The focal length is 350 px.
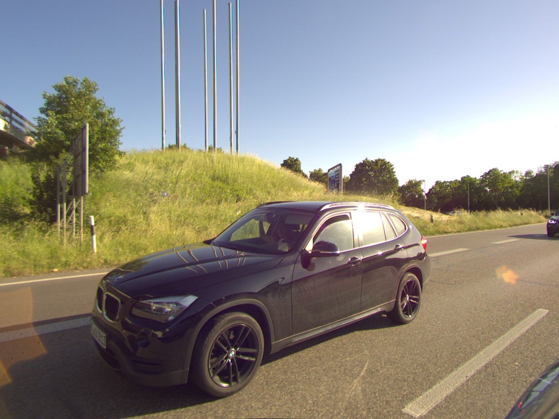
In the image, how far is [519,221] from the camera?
28.4 metres

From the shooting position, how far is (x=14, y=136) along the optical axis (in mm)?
18776

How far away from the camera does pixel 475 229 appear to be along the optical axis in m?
21.9

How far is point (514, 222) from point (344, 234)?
94.5 feet

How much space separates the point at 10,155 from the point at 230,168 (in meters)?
14.1

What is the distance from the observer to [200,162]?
88.2 feet

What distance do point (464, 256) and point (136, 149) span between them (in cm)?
2848

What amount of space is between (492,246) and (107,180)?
18.1 m

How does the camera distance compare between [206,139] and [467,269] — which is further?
[206,139]

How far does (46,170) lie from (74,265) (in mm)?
4286

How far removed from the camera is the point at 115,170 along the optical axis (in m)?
22.5

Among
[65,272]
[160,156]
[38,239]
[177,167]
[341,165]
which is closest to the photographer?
[65,272]

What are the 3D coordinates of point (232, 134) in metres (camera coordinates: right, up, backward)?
(-5.54, 8.47, -40.45)

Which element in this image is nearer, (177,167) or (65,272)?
(65,272)

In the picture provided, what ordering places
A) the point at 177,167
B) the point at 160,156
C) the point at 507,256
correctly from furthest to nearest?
1. the point at 160,156
2. the point at 177,167
3. the point at 507,256

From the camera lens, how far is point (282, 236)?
16.6 feet

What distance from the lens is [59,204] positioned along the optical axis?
1034cm

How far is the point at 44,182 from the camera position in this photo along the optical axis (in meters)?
10.9

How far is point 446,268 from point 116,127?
18.5 m

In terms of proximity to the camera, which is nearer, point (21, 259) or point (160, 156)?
point (21, 259)

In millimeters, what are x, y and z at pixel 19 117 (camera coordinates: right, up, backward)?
(-15249, 5178, -19797)

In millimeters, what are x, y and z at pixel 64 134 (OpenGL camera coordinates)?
(-11146, 3750, -17555)

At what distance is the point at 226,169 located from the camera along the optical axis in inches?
1067
